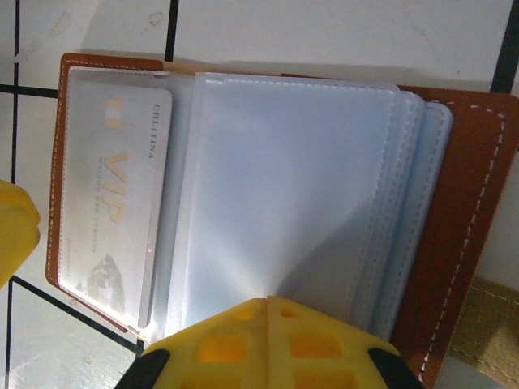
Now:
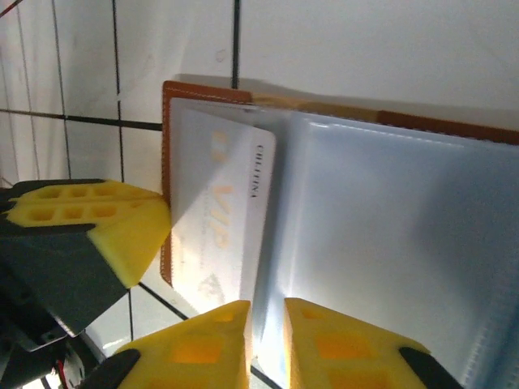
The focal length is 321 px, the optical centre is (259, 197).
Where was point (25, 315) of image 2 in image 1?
out of view
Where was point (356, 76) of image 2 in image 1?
[298, 47]
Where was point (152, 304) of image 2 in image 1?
[43, 308]
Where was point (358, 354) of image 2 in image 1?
on the gripper
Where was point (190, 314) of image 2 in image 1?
[93, 315]
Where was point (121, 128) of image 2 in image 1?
[17, 96]
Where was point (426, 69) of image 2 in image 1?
[365, 44]
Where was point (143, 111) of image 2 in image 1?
[49, 76]
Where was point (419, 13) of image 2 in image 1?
out of view
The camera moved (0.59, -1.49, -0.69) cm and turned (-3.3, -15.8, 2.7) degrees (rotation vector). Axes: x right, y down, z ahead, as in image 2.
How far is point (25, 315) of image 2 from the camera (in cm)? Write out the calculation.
Same point in image 1: out of view, so can't triangulate
Depth by eye ~ 14.0 cm
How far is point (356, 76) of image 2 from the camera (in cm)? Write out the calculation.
Same point in image 1: (298, 47)
Lens distortion: small
With the camera's turn undone = (298, 47) rotated by (3.3, 15.8, -2.7) degrees = (388, 7)
Parallax in y = 7 - 76 = -69 px
Pixels from centre = 7 - 197 = -190 px
Depth = (focal length * move down - pixels from centre * move ahead) / parallax = (321 * (-1.49) - (-190) * (-0.69)) / (-69) = (-478.29 - 131.1) / (-69) = -609.39 / (-69) = 8.8 cm
